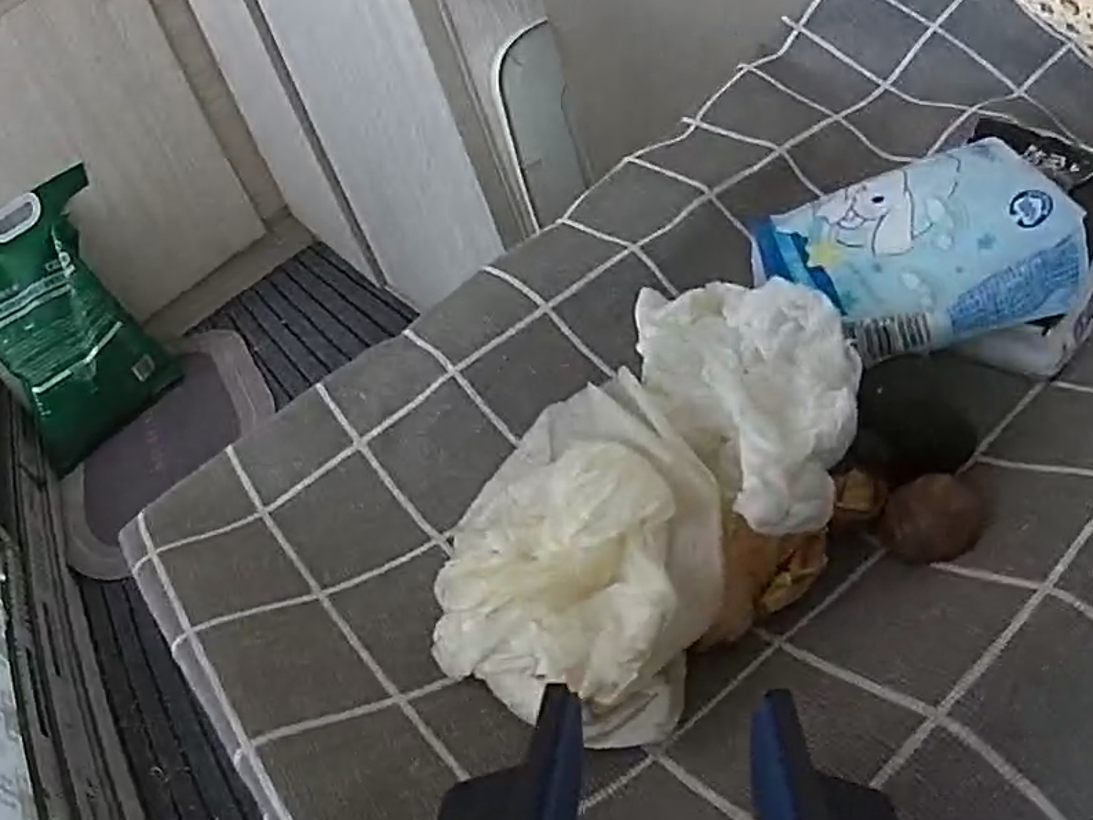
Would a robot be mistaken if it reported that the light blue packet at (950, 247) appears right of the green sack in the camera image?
no

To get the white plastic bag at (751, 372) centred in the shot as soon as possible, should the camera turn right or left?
right

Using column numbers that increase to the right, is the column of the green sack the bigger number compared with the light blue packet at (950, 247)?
no

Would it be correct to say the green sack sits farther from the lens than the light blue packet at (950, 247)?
yes

